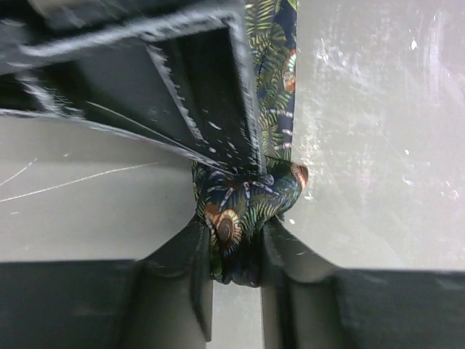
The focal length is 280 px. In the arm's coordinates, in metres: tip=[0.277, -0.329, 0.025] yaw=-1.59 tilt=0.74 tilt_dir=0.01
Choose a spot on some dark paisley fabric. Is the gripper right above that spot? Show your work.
Dark paisley fabric: at (235, 205)
Spot straight below the gripper: (238, 211)
Gap right in the picture ≈ 0.001 m
Gap up in the picture ≈ 0.012 m
Picture right, in the arm's axes = (cos(yaw), sin(yaw)) = (cos(-1.59), sin(-1.59)) = (-0.019, -1.000)
Picture up, in the arm's axes = (-sin(yaw), cos(yaw)) = (1.000, -0.019)
Move = gap right · picture right + gap up · picture up = 0.001 · (-0.019, -1.000) + 0.012 · (1.000, -0.019) = (0.012, -0.001) m
New position = tip + move = (0.277, -0.329) + (0.012, -0.001) = (0.289, -0.330) m
Length of the move = √(0.012² + (-0.001)²) = 0.012 m
Lined up (within 0.02 m)? 0.012 < 0.02, so yes
